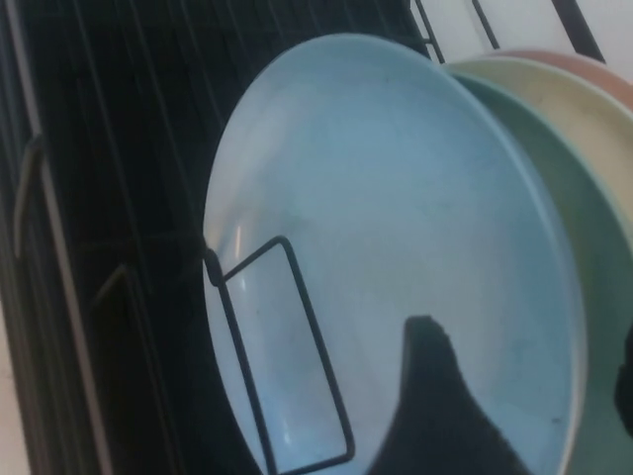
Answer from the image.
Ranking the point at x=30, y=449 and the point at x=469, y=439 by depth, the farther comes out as the point at x=30, y=449.
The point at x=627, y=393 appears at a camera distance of 12 centimeters.
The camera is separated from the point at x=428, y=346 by 10 centimeters.
